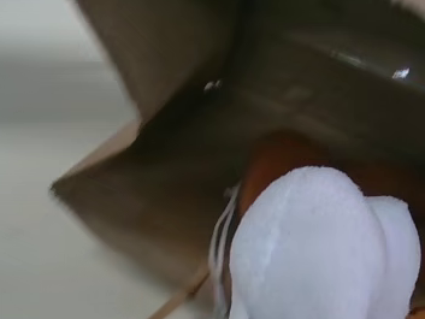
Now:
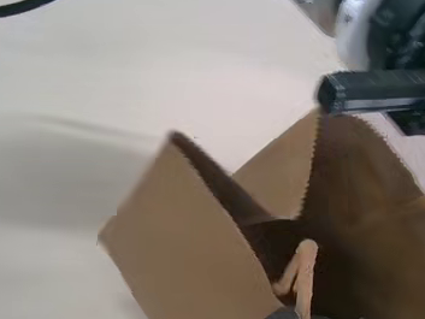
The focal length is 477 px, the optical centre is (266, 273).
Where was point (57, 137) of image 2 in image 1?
[8, 103]
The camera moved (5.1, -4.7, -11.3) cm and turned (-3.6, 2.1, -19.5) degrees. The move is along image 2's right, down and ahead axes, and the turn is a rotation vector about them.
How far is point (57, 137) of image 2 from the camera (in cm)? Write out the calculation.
Match in image 1: (8, 103)
Lens distortion: small
With the camera's turn undone = (8, 103) rotated by (3.6, -2.1, 19.5) degrees = (58, -19)
Shift in y = -19 − 137 = -156 px
Pixels from centre = -19 − 273 = -292 px
Depth = (focal length × move down − pixels from centre × move ahead) / shift = (477 × (-4.7) − (-292) × (-11.3)) / (-156) = (-2241.9 − 3299.6) / (-156) = -5541.5 / (-156) = 35.5 cm
